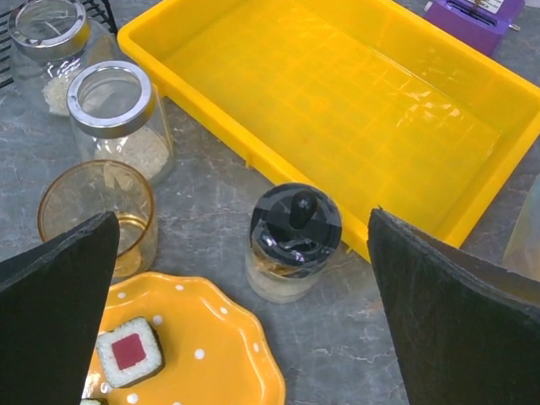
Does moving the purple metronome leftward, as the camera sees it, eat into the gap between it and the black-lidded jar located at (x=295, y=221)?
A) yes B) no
A
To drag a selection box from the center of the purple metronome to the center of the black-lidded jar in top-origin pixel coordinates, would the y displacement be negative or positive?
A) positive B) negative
A
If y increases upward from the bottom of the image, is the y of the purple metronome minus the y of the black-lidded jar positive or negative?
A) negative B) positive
B
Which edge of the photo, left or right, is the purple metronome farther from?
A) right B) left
B
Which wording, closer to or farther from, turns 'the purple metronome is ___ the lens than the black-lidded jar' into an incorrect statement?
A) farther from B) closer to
B
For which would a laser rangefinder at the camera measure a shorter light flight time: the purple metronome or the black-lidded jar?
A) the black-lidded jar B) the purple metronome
A
